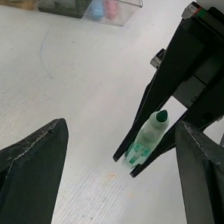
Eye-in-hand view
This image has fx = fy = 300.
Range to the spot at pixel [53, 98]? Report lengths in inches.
17.0
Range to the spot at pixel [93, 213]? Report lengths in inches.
15.8
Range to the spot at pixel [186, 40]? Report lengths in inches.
7.0
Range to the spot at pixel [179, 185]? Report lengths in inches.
18.5
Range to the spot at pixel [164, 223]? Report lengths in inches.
17.2
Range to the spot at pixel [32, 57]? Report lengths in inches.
17.3
